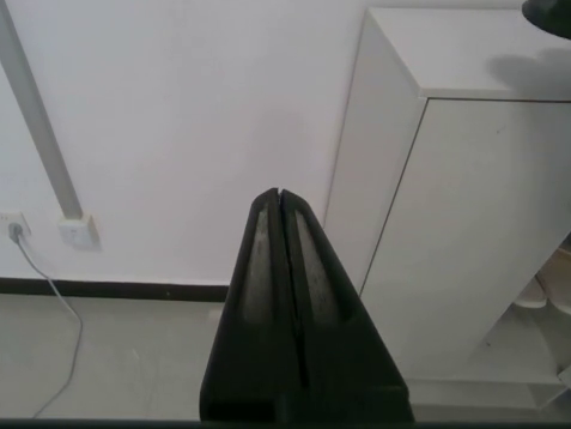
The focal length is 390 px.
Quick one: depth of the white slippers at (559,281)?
It's roughly 83.5 cm from the lens.
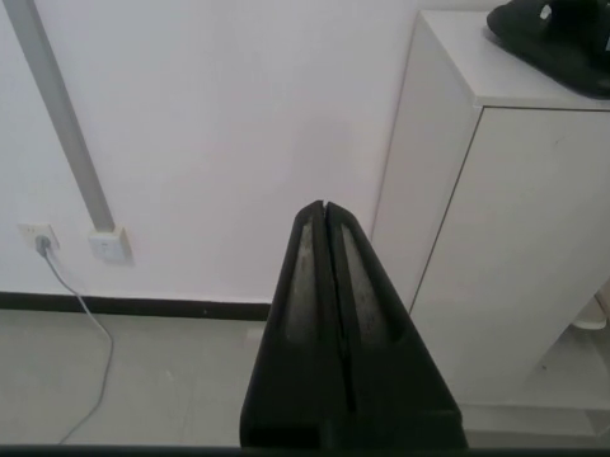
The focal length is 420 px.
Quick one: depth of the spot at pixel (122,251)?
It's roughly 96.5 cm from the lens.
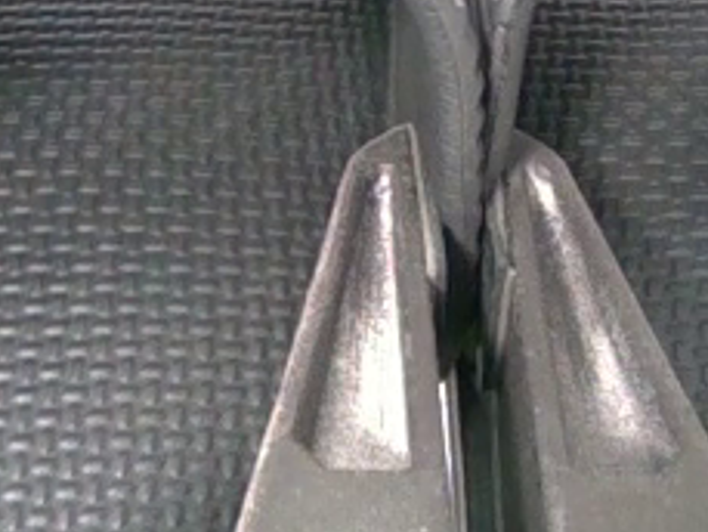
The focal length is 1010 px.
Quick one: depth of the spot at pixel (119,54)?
It's roughly 14.6 cm from the lens.
